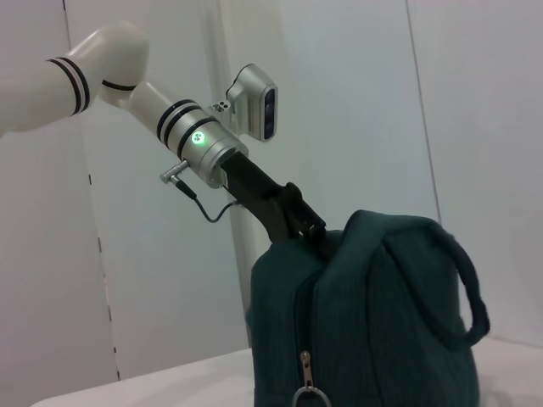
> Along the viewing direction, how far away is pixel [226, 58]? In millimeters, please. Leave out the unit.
1224
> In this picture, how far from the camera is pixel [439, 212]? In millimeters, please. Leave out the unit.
726
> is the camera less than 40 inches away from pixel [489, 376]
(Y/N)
Y
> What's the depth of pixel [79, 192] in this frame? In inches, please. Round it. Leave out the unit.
50
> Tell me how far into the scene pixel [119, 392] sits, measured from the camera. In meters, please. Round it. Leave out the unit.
0.72
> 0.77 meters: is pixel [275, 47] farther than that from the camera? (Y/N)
Y
